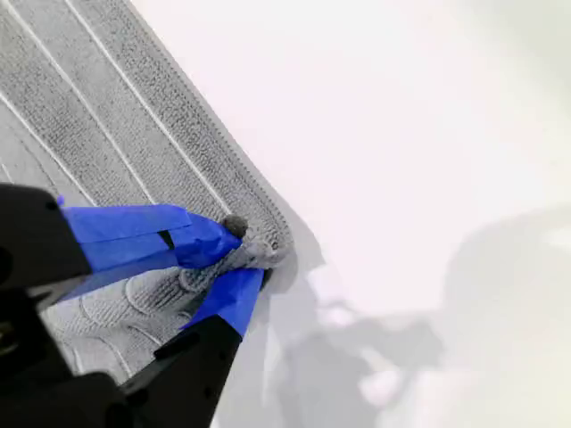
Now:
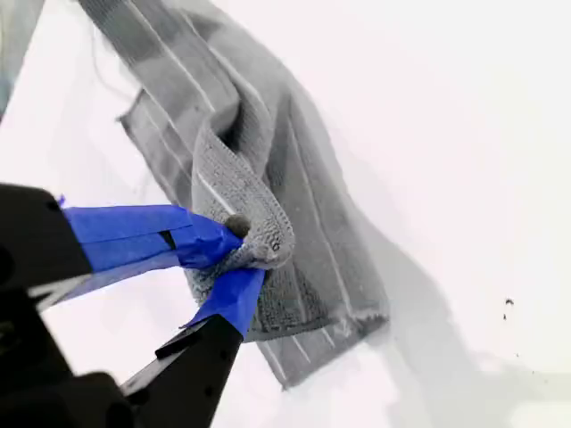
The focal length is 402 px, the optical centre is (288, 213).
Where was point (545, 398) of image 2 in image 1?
out of view
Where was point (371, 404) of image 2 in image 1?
out of view
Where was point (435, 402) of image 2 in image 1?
out of view
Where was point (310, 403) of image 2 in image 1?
out of view
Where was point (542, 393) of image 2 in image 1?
out of view
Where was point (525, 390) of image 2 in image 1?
out of view
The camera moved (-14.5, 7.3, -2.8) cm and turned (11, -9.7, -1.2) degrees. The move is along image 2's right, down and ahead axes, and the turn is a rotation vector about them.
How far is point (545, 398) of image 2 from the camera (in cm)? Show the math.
Same point in image 1: out of view, so can't triangulate
Depth ≈ 20.3 cm
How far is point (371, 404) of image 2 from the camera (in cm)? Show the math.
Same point in image 1: out of view, so can't triangulate
Depth ≈ 25.6 cm
